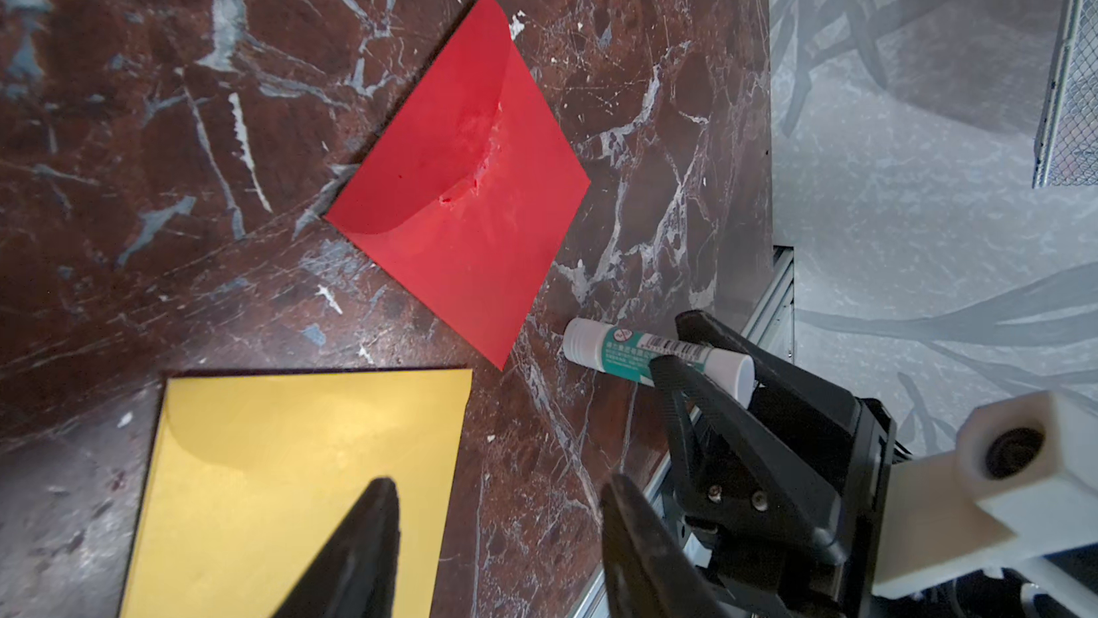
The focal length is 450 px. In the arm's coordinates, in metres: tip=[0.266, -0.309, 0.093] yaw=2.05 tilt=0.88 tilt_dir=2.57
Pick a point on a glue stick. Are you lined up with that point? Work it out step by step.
Glue stick: at (616, 346)
Where the gripper would land if lowered straight down: (330, 395)
Gap right in the picture ≈ 0.134 m
Gap up in the picture ≈ -0.007 m, ignoring height (the point only appears above the landing spot because of the viewpoint)
Picture right, in the arm's axes = (cos(yaw), sin(yaw)) = (cos(2.05), sin(2.05)) = (-0.461, 0.887)
Picture up, in the arm's axes = (-sin(yaw), cos(yaw)) = (-0.887, -0.461)
Move = gap right × picture right + gap up × picture up = 0.134 × (-0.461, 0.887) + (-0.007) × (-0.887, -0.461) = (-0.056, 0.122) m
New position = tip + move = (0.266, -0.309) + (-0.056, 0.122) = (0.210, -0.187) m
Distance to move = √((-0.056)² + 0.122²) = 0.134 m
Lined up (within 0.02 m)? 0.134 ≥ 0.02, so no
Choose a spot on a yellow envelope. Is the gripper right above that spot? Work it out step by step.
Yellow envelope: at (295, 470)
Where the gripper would land if lowered straight down: (330, 395)
Gap right in the picture ≈ -0.011 m
Gap up in the picture ≈ -0.020 m
Picture right, in the arm's axes = (cos(yaw), sin(yaw)) = (cos(2.05), sin(2.05)) = (-0.461, 0.887)
Picture up, in the arm's axes = (-sin(yaw), cos(yaw)) = (-0.887, -0.461)
Move = gap right × picture right + gap up × picture up = -0.011 × (-0.461, 0.887) + (-0.020) × (-0.887, -0.461) = (0.023, -0.001) m
New position = tip + move = (0.266, -0.309) + (0.023, -0.001) = (0.289, -0.310) m
Distance to move = √(0.023² + (-0.001)²) = 0.023 m
Lined up (within 0.02 m)? 0.023 ≥ 0.02, so no
